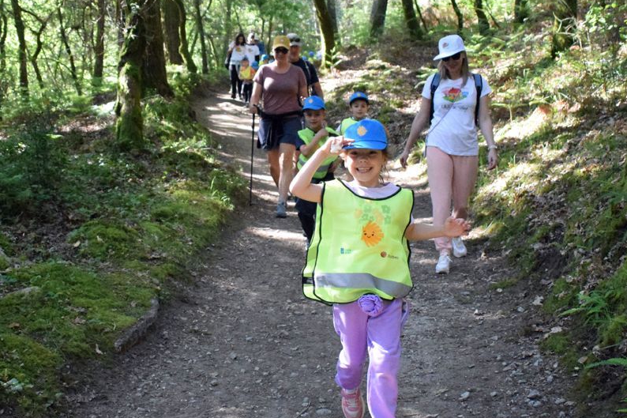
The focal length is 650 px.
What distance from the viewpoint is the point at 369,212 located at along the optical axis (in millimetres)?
3972

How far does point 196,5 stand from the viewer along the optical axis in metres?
30.4

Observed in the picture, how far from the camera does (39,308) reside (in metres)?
5.50

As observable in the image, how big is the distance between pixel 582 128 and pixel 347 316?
6.34 m

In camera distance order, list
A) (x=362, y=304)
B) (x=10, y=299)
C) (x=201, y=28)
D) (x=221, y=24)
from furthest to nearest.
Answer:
1. (x=221, y=24)
2. (x=201, y=28)
3. (x=10, y=299)
4. (x=362, y=304)

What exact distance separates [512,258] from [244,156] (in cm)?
820

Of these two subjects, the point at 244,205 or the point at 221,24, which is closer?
the point at 244,205

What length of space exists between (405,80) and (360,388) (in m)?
14.2

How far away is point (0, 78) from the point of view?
18.5 m

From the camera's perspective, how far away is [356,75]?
1977 cm

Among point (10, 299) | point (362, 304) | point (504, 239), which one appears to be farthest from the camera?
point (504, 239)

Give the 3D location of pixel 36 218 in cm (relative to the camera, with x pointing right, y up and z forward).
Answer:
(-306, -10, 746)

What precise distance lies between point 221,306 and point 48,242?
6.33 feet

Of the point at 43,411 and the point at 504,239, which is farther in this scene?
the point at 504,239

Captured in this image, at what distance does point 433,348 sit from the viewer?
5738mm

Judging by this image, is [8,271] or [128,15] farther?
[128,15]

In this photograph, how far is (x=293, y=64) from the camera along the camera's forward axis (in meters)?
9.74

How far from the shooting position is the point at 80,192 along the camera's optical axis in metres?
8.40

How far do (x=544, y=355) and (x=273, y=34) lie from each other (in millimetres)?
55012

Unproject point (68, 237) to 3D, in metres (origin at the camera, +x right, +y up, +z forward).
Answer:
(-2.61, -0.30, 7.18)

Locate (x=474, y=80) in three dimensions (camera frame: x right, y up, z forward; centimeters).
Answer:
(171, 136, 677)

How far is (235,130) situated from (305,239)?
8.65m

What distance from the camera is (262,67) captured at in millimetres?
9271
